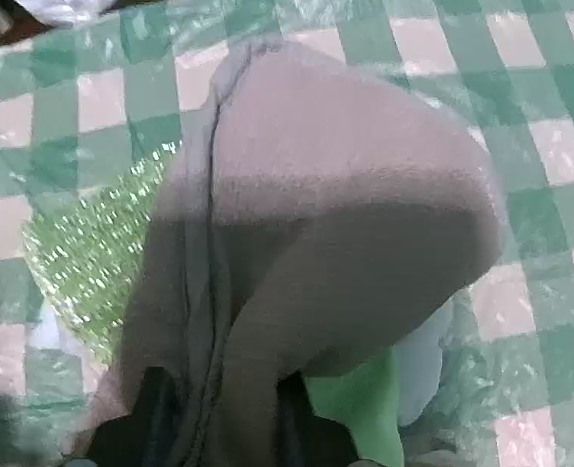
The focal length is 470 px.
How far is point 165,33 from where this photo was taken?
0.787 ft

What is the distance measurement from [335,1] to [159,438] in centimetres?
23.3

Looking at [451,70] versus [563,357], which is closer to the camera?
[563,357]

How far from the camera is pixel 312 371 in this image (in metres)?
0.114

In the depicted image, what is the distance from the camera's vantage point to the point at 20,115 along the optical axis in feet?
0.767

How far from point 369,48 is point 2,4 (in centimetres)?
73.0

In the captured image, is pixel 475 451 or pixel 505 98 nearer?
pixel 475 451

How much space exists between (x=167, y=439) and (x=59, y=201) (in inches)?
6.43

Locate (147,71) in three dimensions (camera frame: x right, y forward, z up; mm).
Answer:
(-73, 238, 89)

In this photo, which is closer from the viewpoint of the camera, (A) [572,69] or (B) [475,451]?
(B) [475,451]

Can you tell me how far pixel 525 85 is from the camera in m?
0.228

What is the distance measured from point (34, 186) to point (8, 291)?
2.25 inches

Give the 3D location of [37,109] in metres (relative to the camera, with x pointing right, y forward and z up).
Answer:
(-0.139, 0.235, 0.073)

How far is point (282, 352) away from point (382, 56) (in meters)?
0.184

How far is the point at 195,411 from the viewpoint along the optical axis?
10.6cm

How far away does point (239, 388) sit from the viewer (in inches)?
4.21

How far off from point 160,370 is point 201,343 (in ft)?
0.039

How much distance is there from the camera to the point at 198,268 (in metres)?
0.119

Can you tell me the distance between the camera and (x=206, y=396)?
0.107 meters

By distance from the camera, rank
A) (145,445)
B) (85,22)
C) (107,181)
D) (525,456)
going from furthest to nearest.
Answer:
(85,22)
(107,181)
(525,456)
(145,445)

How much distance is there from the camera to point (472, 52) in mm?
234

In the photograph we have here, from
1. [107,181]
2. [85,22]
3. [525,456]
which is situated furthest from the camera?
[85,22]

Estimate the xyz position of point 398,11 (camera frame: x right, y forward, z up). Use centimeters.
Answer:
(6.5, 23.8, 12.3)
